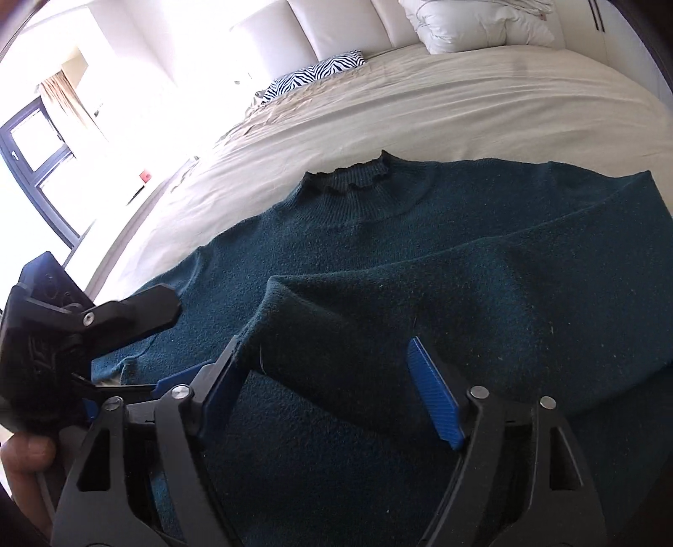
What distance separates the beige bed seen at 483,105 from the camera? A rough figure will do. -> approximately 0.24 meters
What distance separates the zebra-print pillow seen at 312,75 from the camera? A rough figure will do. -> approximately 1.05 meters
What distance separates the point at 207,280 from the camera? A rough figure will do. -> approximately 0.23 meters
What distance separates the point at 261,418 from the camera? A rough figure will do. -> approximately 0.13 meters
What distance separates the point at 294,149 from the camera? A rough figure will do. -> approximately 0.37 meters
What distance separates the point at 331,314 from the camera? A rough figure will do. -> approximately 0.14 meters
